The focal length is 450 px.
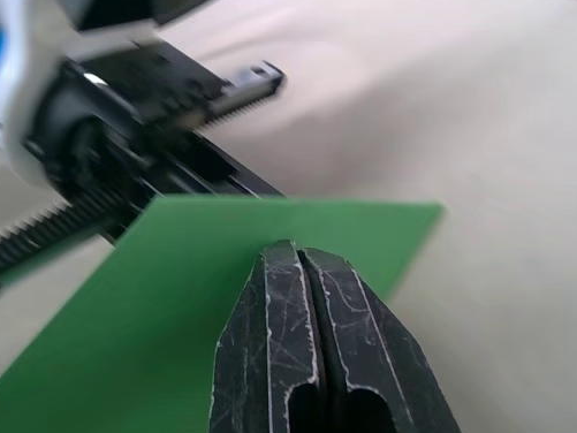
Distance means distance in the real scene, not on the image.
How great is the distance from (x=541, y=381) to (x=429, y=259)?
4.2 centimetres

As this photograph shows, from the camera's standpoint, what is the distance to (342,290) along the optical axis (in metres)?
0.074

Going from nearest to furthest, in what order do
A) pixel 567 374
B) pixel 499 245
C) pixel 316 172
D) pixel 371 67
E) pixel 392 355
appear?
pixel 392 355
pixel 567 374
pixel 499 245
pixel 316 172
pixel 371 67

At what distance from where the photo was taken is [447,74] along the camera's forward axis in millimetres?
190

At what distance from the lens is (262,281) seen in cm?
7.5

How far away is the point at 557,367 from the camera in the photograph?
0.350 feet

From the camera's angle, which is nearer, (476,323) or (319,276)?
(319,276)

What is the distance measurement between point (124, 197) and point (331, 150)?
0.269 feet

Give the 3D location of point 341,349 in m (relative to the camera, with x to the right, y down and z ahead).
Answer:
(0.007, 0.018, 0.063)

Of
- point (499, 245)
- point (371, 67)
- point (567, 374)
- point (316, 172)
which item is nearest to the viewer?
point (567, 374)

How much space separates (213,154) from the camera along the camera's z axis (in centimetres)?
14.1

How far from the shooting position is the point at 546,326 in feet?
0.372

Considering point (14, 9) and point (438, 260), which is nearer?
point (14, 9)

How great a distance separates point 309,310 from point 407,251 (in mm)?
72

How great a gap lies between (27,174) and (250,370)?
0.360ft

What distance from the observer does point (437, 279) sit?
0.129m

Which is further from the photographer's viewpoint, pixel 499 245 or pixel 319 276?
pixel 499 245

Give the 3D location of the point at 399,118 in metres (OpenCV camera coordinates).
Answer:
(0.044, -0.039, 0.180)

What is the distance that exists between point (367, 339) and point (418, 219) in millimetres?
79

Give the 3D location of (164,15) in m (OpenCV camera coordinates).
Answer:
(-0.032, -0.052, 0.114)

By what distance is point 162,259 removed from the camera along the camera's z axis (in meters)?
0.097

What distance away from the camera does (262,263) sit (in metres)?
0.084
